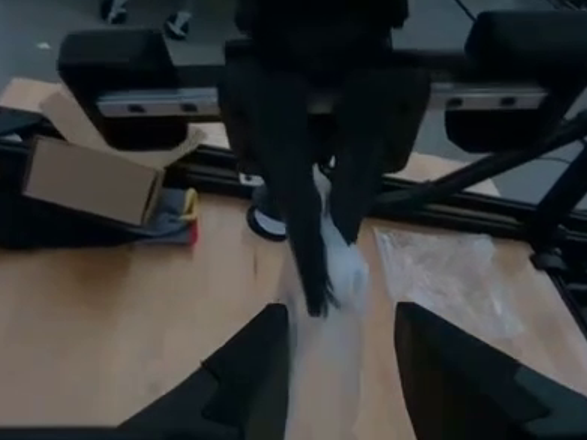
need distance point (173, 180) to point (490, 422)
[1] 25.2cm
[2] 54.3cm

2

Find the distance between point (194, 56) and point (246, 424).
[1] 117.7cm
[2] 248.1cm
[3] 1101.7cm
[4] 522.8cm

2

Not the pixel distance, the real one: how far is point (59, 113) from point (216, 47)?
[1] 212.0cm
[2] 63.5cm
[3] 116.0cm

1

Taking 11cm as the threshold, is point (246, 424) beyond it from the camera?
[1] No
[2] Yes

1

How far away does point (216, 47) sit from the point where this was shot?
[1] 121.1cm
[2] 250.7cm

2

